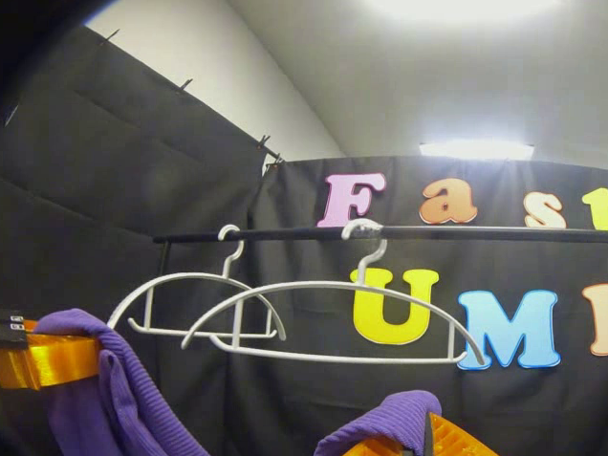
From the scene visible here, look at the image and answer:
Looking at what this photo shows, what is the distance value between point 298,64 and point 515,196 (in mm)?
2125

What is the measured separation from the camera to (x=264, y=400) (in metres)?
0.984

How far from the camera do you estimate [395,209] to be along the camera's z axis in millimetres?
1196

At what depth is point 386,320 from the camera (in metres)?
0.976

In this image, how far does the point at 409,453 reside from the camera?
0.082 meters

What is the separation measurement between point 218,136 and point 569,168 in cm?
164.0

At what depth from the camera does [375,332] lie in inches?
38.32

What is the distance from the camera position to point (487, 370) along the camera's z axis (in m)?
0.740

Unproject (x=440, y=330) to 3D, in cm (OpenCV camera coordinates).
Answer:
(43.7, 38.5, 88.2)

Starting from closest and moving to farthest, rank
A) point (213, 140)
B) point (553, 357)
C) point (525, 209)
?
point (553, 357), point (525, 209), point (213, 140)

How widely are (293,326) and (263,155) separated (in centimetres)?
102.8

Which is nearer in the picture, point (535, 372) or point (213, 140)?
point (535, 372)

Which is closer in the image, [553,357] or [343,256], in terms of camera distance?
[553,357]

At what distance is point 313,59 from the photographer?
2184 millimetres

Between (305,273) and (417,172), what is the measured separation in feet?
2.240

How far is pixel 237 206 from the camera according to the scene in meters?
1.415

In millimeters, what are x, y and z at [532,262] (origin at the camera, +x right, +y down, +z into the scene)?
(787, 119, 847)

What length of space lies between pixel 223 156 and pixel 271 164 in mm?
302

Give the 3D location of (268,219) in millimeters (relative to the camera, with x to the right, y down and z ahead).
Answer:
(-163, -46, 1372)

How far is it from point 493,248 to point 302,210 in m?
0.812

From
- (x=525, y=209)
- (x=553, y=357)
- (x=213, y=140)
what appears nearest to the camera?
(x=553, y=357)

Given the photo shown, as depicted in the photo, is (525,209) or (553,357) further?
(525,209)

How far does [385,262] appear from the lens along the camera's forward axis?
109.8 cm
